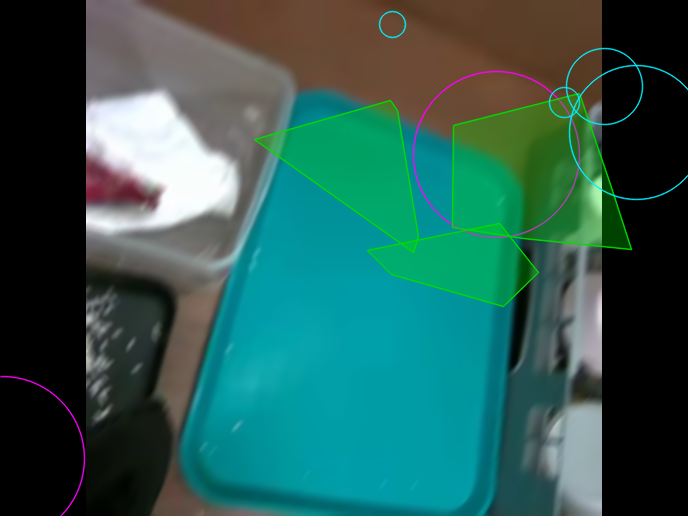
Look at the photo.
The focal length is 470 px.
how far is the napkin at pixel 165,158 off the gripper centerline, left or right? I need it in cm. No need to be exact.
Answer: left by 20 cm
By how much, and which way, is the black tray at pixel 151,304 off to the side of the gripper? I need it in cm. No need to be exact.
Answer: left by 21 cm
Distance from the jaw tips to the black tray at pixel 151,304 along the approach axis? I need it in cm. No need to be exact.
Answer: 27 cm
